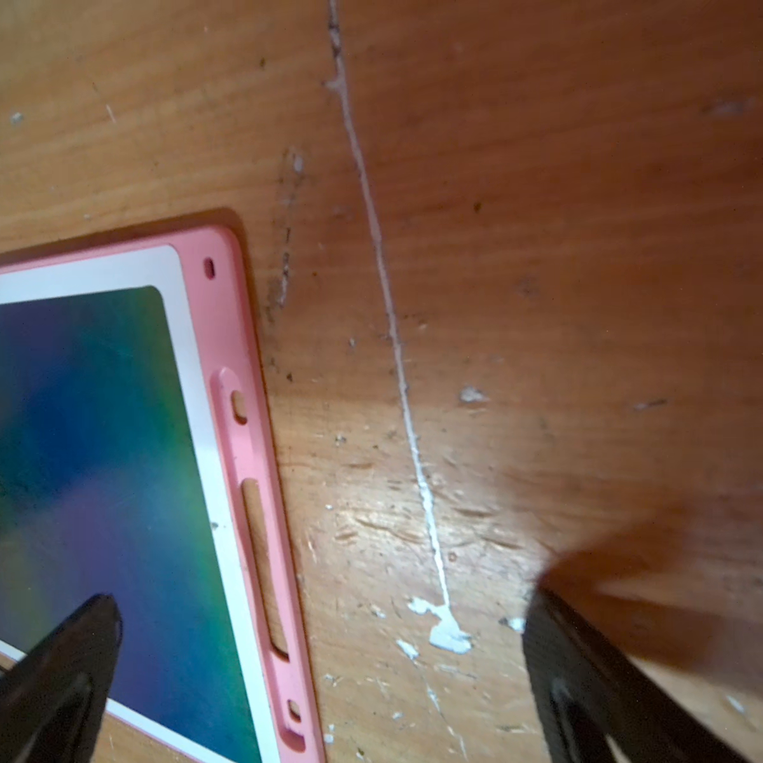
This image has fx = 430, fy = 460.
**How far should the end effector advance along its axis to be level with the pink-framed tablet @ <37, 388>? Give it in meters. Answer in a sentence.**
The forward distance from the fingertips along the gripper's axis to the pink-framed tablet @ <37, 388> is 0.073m.

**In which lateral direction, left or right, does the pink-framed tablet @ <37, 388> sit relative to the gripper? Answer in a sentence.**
With the gripper as reference, the pink-framed tablet @ <37, 388> sits to the left.

